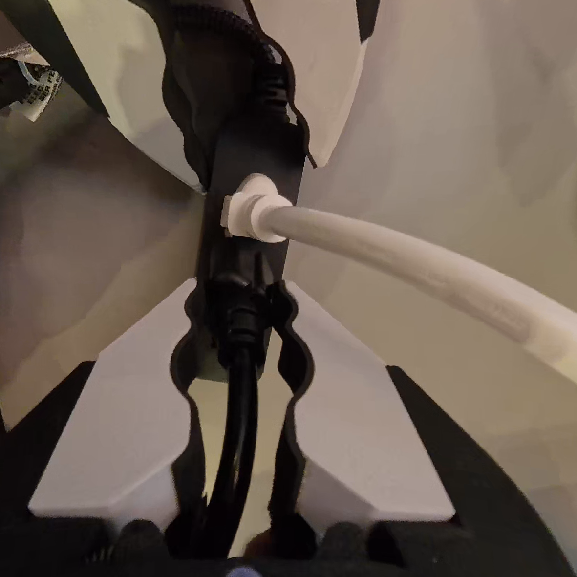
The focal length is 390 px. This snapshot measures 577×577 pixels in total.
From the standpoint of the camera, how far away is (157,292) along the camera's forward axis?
0.195 metres

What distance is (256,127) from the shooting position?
0.167 meters

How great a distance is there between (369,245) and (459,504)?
0.049 m

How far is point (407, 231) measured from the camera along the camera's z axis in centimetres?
21.0

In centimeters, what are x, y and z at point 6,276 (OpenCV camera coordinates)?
(-14.1, -0.5, 18.1)

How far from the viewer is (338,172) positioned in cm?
20.0

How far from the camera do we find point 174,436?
71 millimetres

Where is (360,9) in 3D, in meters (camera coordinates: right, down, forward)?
(0.019, -0.076, 0.119)

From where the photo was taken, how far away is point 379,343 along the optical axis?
219 millimetres

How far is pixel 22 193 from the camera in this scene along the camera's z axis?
0.177m

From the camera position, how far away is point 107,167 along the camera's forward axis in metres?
0.182

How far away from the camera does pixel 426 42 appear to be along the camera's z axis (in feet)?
0.644

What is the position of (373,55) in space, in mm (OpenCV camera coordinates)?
(37, -103, 193)

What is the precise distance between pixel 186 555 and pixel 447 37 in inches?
8.90

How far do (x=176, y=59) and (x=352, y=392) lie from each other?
16.2 cm
